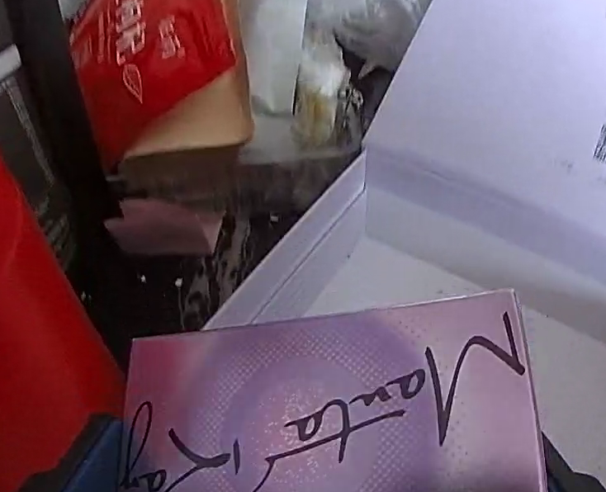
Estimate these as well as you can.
Need to know if the point at (482,8) is further from the camera than the point at (494,395).
yes
Please tell me the depth of the point at (341,265) as seen from the camera.
25.6 cm
Length of the straight line joining the point at (494,395) and the point at (464,157)?
15.5 cm
